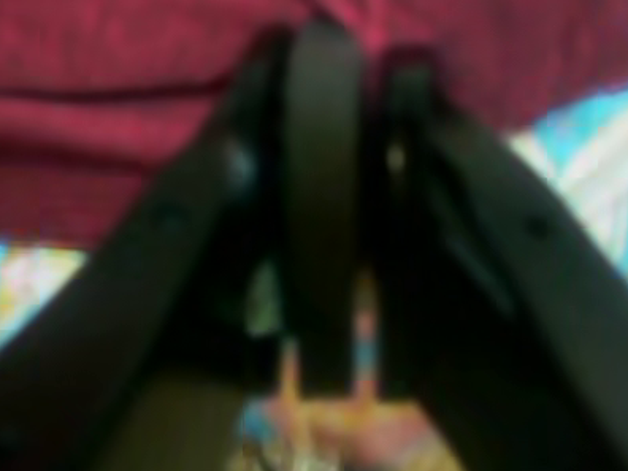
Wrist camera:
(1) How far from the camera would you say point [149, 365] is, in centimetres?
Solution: The depth is 7.0cm.
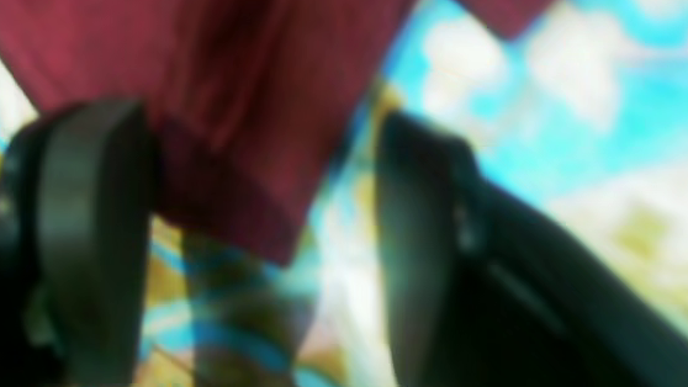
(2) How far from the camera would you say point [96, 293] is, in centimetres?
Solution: The depth is 8.0cm.
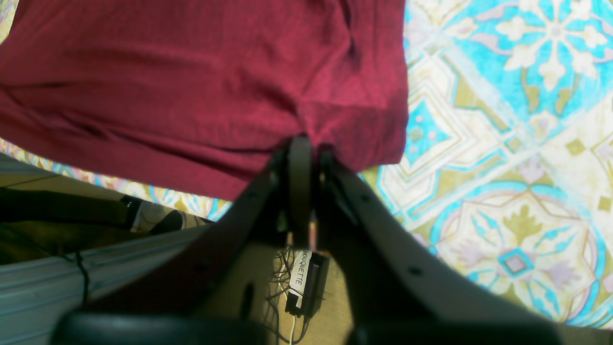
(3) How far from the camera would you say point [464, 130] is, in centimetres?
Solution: The depth is 15.6cm.
